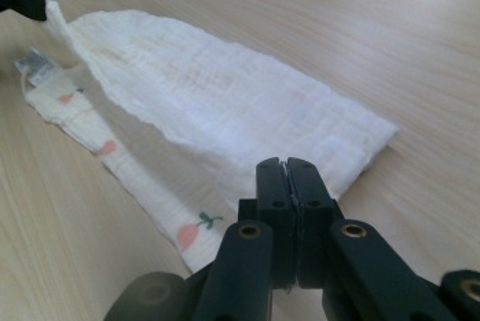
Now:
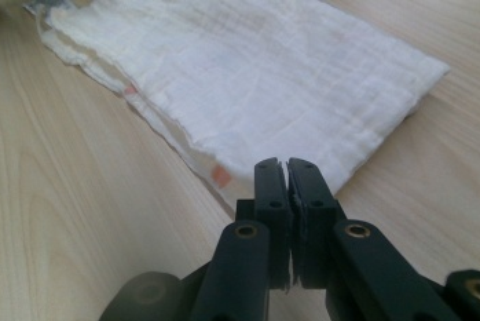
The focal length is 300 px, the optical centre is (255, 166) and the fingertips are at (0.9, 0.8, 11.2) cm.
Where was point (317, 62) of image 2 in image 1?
[279, 121]
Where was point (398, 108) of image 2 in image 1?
[352, 166]
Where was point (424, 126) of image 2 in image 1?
[374, 185]
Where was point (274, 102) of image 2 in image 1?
[240, 156]
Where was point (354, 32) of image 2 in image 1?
[313, 93]
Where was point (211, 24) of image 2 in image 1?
[183, 79]
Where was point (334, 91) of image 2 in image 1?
[295, 149]
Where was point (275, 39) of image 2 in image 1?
[241, 97]
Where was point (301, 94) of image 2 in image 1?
[265, 150]
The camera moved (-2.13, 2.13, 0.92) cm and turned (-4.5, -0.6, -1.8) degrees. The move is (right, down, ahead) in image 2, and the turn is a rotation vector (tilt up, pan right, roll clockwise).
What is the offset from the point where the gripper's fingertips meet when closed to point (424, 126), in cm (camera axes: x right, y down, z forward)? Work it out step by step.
Match in image 1: (374, 185)
Lens distortion: small
Without the rotation = (374, 185) rotated by (4.5, 0.6, 1.8) degrees = (377, 165)
Disparity in x = 377 − 424 = -47 px
Pixels from centre = 377 − 255 = 122 px
Depth = (focal length × move right − pixels from centre × move ahead) ÷ disparity = (300 × (-2.13) − 122 × 0.92) ÷ (-47) = (-639 − 112.24) ÷ (-47) = -751.24 ÷ (-47) = 16.0 cm
Right of the camera = (x − centre x) × depth ÷ focal length = (424 − 255) × 16.0 ÷ 300 = 9.0 cm
Down from the camera = (y − centre y) × depth ÷ focal length = (126 − 166) × 16.0 ÷ 300 = -2.1 cm
Offset = (right, down, depth) − fingertips = (9.0, -2.1, 16.0) − (0.9, 0.8, 11.2) = (8.1, -2.9, 4.8) cm
Would closing now pinch that exact spot? no
